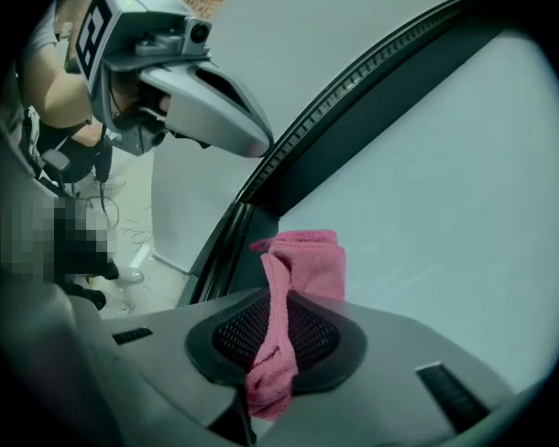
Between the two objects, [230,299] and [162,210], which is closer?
[230,299]

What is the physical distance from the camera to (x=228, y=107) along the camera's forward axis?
0.072 m

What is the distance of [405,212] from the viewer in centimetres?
9.2

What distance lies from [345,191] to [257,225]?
14.3 centimetres

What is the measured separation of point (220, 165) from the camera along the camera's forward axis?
1.012ft

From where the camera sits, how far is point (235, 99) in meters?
0.086

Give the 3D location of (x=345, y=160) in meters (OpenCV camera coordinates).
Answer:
(0.100, -0.095, 0.185)

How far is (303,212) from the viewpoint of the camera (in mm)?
219

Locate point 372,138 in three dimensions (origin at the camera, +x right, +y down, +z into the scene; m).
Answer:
(0.132, -0.121, 0.156)

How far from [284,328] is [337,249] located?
0.079m

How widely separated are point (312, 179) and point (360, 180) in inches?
3.04

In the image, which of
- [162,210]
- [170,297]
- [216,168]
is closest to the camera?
[216,168]

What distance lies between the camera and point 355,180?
0.161 meters

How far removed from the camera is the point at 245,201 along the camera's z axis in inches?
9.53

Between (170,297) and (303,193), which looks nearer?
(303,193)

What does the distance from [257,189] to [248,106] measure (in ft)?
0.471

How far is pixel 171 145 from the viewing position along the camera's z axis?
0.921ft

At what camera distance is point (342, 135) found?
0.530 feet

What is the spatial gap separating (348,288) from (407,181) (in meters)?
0.113

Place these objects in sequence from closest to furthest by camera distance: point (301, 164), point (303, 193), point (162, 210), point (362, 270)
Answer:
point (362, 270) < point (301, 164) < point (303, 193) < point (162, 210)

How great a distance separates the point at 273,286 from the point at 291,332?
42 mm

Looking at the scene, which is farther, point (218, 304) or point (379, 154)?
point (379, 154)

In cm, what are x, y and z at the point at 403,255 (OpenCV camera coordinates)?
(9.1, 2.3, 8.0)
